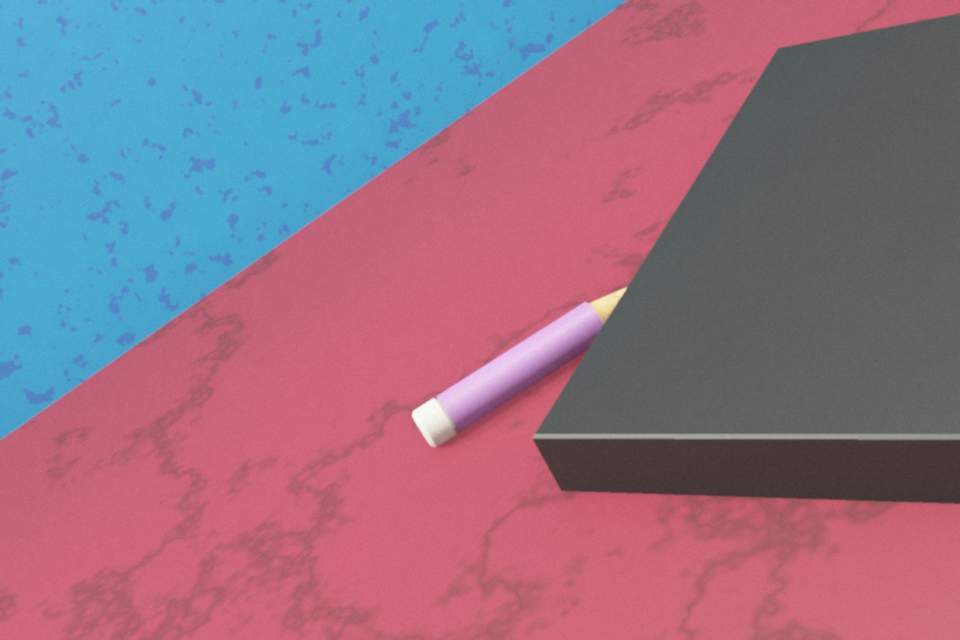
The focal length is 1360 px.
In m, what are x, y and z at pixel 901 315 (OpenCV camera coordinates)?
(0.098, -0.001, 0.315)

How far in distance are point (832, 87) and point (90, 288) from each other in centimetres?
40.6

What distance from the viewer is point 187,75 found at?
2.231ft

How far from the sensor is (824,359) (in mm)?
315

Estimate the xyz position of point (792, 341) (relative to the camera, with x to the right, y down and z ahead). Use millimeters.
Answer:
(75, 5, 326)

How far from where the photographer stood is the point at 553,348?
0.393m

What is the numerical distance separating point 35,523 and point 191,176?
0.880ft

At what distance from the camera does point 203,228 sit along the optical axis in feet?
2.310

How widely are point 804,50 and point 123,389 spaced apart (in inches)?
11.06

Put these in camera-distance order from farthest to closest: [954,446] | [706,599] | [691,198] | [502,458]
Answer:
[691,198] → [502,458] → [706,599] → [954,446]

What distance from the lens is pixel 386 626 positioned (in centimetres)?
34.0

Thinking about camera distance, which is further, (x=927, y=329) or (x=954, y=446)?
(x=927, y=329)

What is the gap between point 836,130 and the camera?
0.399 m

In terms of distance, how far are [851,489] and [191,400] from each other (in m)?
0.266

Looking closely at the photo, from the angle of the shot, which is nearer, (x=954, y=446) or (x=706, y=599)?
(x=954, y=446)

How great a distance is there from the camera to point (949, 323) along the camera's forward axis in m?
0.305

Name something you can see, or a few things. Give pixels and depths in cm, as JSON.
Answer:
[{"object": "marker", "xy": [513, 371], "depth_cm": 39.1}]

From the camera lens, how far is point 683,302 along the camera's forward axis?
361mm
